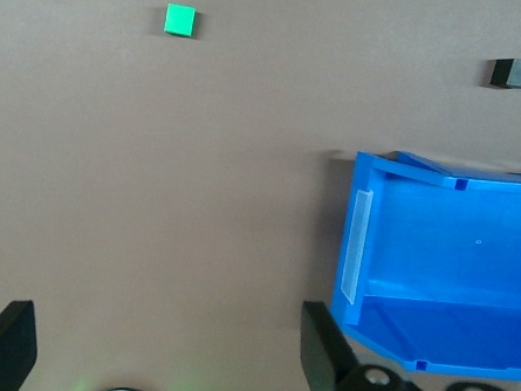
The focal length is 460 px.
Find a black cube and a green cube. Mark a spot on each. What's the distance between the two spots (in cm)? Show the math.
Black cube: pixel (512, 75), depth ≈ 57.6 cm
Green cube: pixel (180, 19), depth ≈ 57.1 cm
Offset across the image ≈ 43.0 cm
Depth offset = 57.6 - 57.1 = 0.5 cm
Straight-line distance = √(offset across the image² + depth offset²) = √(43.0² + 0.5²) = 43.0 cm
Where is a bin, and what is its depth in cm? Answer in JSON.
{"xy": [426, 269], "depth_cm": 66.4}
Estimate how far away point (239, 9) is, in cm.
60.6
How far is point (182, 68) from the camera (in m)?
0.622
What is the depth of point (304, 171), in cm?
64.4
